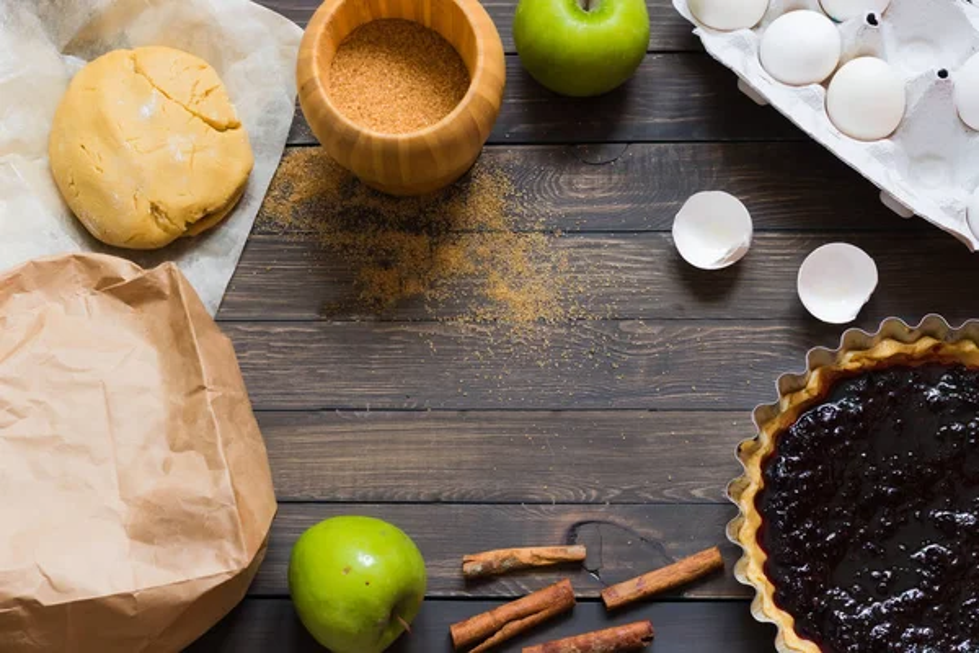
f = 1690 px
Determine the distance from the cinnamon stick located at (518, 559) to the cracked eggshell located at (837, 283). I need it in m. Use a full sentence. As the crow flies, the cinnamon stick located at (518, 559) to the cracked eggshell located at (837, 283) is 0.248 m.
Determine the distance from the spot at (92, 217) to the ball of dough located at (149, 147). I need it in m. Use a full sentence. As the crow flies, the spot at (92, 217) to the ball of dough located at (149, 147) is 0.053 m.
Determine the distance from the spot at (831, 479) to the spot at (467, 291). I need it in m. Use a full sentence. As the crow flies, the spot at (831, 479) to the spot at (467, 291) is 0.239 m.
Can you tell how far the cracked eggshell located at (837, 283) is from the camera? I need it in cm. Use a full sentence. Relative to the camera, the cracked eggshell located at (837, 283) sits at a depth of 99.4 cm.
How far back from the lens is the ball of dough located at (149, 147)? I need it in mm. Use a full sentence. The camera sees the ball of dough located at (149, 147) at a depth of 980 mm.
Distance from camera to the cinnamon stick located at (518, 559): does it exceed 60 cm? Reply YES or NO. YES
